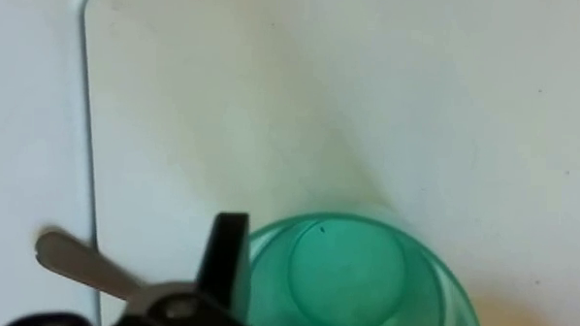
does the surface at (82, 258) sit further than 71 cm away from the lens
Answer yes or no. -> No.
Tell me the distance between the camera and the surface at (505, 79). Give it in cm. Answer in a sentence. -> It's roughly 32.8 cm from the lens.
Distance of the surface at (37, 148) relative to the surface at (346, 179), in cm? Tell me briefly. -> Roughly 15.5 cm in a straight line.
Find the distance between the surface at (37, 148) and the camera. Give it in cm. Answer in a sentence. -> The surface at (37, 148) sits about 35.8 cm away.
